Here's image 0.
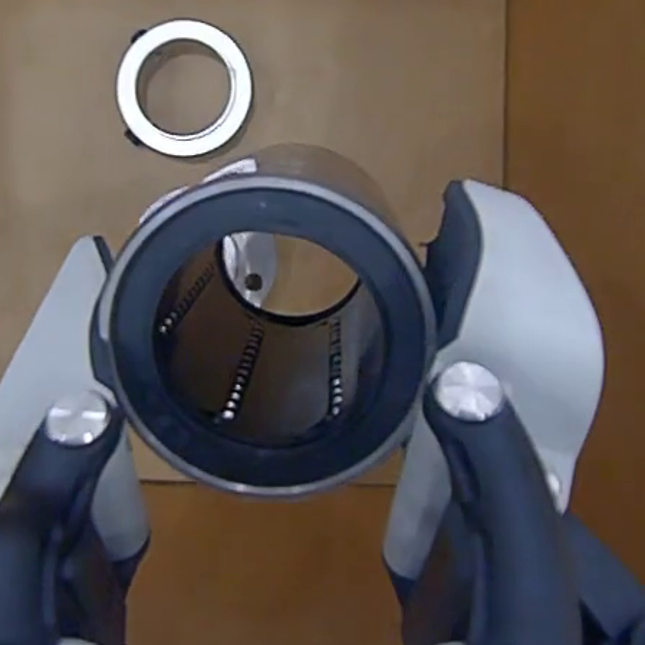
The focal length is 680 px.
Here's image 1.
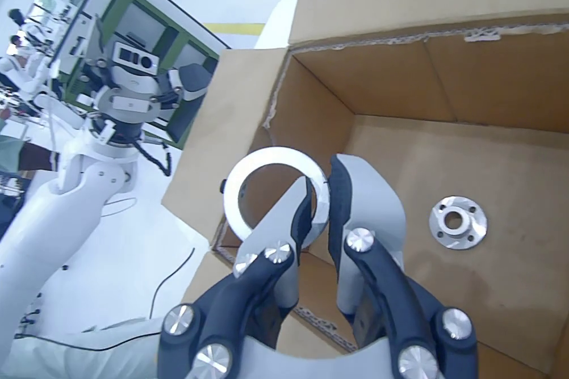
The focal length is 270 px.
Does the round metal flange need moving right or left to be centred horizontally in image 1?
left
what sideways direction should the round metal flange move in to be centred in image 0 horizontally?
right
